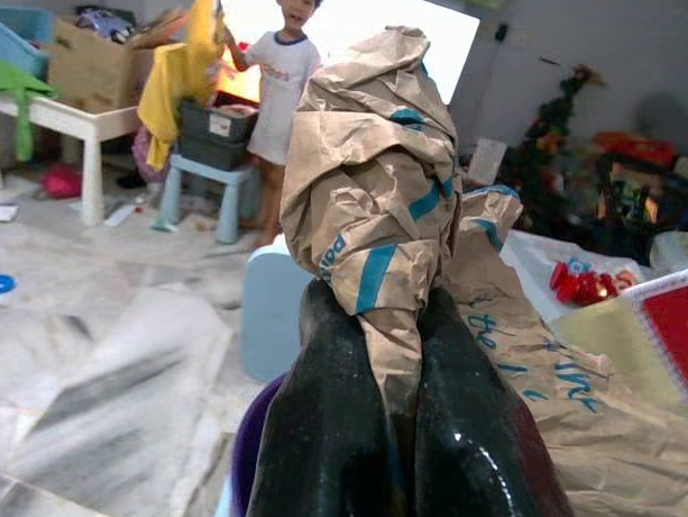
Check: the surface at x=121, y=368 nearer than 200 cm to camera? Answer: yes
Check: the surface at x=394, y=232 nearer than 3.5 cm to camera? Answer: no
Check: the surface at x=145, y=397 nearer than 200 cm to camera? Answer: yes
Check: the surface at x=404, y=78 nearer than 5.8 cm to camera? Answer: no
